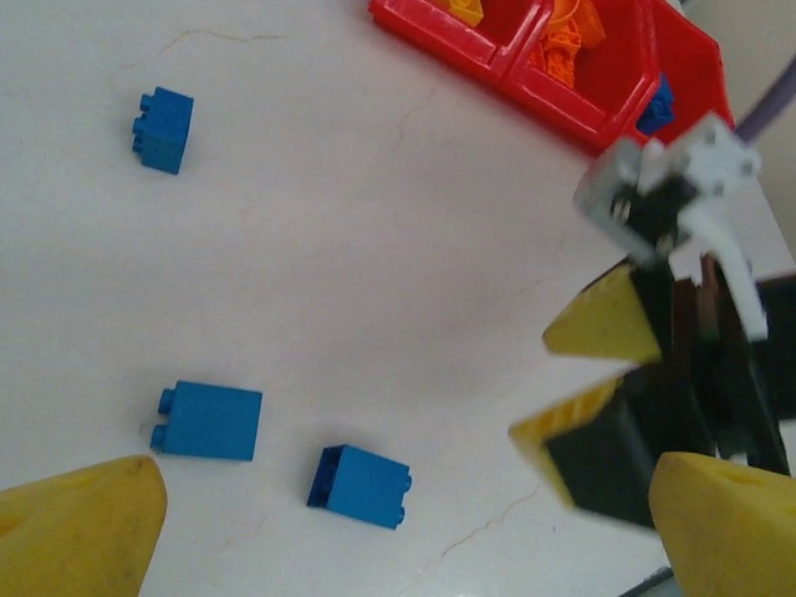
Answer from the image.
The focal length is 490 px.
Query: Relative to my gripper, is the blue brick @ column 162, row 127 on the left or the right?
Result: left
Query: How far must the end effector move forward until its tips are level with the blue lego @ column 357, row 484?
Result: 10.6 centimetres
Query: In the picture from the camera on the wrist, what's the up/down difference between the blue brick @ column 162, row 127 and the gripper's direction line?
Result: up 4.3 centimetres
Query: How far must the arm move sideways so the gripper is aligned with the blue lego @ column 357, row 484?
Result: left 2.2 centimetres
Query: How far away along the pointing direction is the blue brick @ column 162, row 127 from the gripper fingertips?
Result: 19.3 centimetres
